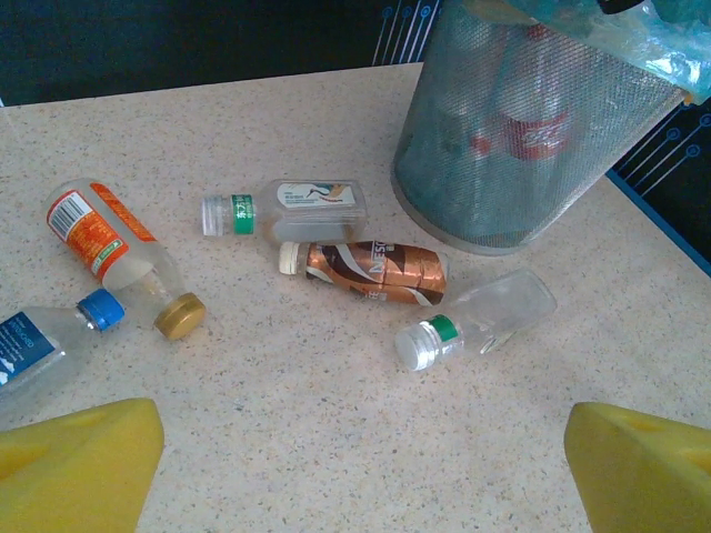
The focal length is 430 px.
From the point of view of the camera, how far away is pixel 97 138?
1.585 ft

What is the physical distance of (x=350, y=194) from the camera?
445 millimetres

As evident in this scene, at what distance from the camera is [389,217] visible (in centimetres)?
52.2

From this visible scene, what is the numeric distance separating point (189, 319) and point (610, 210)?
1.974ft

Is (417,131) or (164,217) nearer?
(164,217)

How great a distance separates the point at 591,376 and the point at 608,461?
0.443m

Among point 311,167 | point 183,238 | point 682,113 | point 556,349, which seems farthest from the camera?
point 682,113

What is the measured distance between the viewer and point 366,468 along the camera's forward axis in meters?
0.356

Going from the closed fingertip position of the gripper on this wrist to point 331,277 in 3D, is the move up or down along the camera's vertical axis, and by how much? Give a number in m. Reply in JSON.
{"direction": "up", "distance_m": 0.023}

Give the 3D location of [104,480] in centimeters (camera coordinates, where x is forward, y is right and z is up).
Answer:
(7.5, -4.4, -3.8)

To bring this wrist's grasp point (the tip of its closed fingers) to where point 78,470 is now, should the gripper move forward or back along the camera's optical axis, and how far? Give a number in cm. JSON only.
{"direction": "back", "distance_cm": 2.4}

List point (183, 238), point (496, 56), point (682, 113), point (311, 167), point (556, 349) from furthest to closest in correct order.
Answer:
point (682, 113), point (311, 167), point (556, 349), point (183, 238), point (496, 56)

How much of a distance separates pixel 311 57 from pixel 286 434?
52.3 cm

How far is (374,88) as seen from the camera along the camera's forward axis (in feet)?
2.193

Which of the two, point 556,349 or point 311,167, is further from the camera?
point 311,167

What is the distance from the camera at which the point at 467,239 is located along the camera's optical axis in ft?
1.648

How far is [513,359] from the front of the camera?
17.70 inches

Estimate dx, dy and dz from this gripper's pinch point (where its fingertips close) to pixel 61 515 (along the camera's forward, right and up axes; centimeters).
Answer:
(-2.8, -4.6, -0.4)

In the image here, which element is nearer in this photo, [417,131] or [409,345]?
[409,345]

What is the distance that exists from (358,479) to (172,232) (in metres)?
0.294

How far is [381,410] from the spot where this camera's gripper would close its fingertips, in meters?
0.310

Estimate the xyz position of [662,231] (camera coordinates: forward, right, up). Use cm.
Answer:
(65.3, 46.9, 5.3)

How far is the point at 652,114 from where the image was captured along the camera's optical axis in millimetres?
352

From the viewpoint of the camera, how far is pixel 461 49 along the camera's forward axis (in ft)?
1.222

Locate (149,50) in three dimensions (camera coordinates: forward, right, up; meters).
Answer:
(0.508, -0.245, 0.256)

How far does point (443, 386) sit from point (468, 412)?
0.104 feet

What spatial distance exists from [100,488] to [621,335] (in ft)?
1.839
